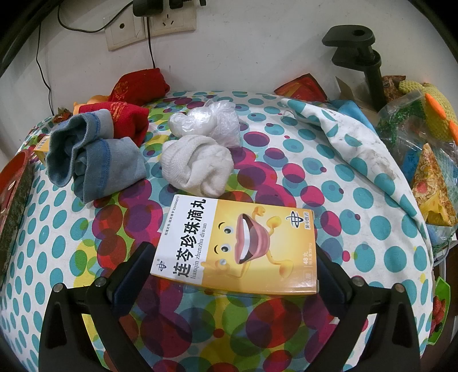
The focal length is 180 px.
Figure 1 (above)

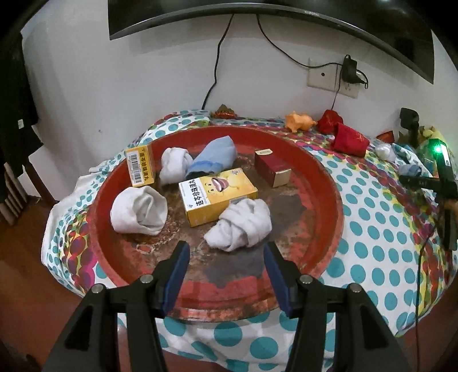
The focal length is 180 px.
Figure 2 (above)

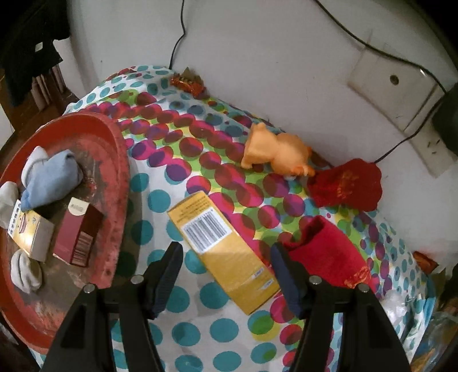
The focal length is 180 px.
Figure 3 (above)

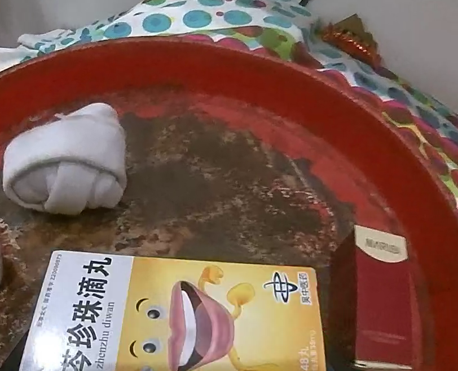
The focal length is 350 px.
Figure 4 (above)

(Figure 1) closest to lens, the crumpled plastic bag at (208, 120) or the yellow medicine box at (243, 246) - the yellow medicine box
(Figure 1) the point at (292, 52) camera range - 0.200 metres
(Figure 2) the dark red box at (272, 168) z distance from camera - 0.239 metres
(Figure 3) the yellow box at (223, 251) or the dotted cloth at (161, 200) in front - the yellow box
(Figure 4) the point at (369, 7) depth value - 0.306 metres
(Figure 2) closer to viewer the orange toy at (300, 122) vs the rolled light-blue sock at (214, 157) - the rolled light-blue sock
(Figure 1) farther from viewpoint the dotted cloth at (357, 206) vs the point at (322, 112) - the point at (322, 112)
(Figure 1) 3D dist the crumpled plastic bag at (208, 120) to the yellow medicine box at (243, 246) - 0.117 metres
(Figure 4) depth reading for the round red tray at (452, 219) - 0.156 metres
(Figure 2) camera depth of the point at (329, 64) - 0.310 metres
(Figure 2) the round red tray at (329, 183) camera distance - 0.207 metres
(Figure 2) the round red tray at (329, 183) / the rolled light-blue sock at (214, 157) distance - 0.162 metres
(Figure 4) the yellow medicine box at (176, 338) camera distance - 0.085 metres
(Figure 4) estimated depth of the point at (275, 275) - 0.104 metres
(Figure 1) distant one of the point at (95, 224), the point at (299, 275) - the point at (95, 224)
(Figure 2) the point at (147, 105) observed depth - 0.475 metres
